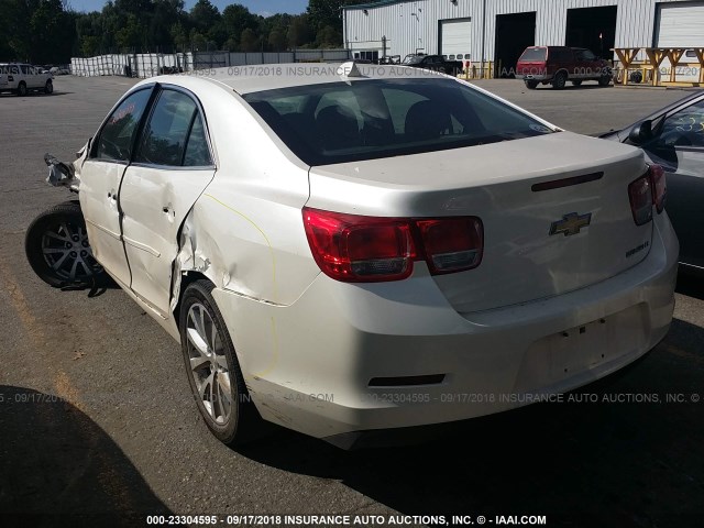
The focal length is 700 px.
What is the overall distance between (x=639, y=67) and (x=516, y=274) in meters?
37.9

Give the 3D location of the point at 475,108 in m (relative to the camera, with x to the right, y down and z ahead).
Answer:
(0.64, -0.80, 3.60)

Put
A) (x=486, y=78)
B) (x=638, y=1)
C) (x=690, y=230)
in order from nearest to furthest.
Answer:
(x=690, y=230), (x=638, y=1), (x=486, y=78)

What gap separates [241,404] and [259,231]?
741 millimetres

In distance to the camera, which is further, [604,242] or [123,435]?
[123,435]

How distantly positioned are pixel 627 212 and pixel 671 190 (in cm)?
232

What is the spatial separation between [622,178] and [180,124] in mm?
2130

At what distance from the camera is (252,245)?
8.73ft

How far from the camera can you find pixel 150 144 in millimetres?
3803

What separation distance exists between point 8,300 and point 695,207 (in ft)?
16.5

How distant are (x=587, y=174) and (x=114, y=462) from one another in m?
2.37

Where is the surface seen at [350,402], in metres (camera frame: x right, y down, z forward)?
(-0.01, 0.47, 2.38)

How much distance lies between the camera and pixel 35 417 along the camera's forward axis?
11.7 feet

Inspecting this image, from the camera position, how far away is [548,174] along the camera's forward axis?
8.31ft

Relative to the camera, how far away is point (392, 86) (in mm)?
3621

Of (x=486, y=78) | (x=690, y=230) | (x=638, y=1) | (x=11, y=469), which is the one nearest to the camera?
(x=11, y=469)

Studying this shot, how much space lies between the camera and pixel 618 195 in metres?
2.75

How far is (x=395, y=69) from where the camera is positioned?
4074 mm

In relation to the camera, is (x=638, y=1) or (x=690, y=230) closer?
(x=690, y=230)

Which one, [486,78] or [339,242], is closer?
[339,242]

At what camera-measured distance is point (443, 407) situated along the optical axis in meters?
2.41

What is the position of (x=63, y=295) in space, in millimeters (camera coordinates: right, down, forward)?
(-2258, 245, 5453)

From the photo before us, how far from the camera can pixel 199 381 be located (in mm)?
3336
